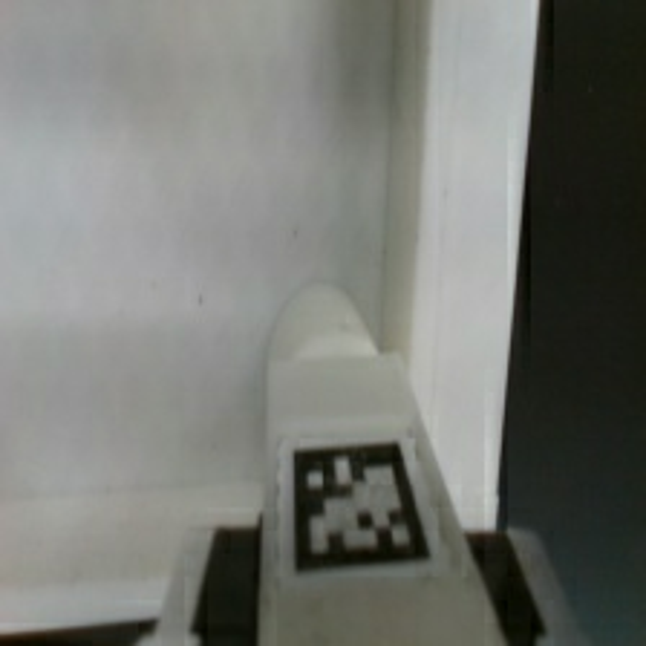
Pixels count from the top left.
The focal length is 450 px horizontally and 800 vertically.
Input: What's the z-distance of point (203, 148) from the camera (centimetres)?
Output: 12.4 cm
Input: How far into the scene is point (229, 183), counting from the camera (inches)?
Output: 5.0 in
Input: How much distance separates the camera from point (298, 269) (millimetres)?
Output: 134 mm
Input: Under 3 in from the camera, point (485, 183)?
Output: No
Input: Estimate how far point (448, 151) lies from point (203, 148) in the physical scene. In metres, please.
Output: 0.065 m
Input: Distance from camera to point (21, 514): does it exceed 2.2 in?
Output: Yes
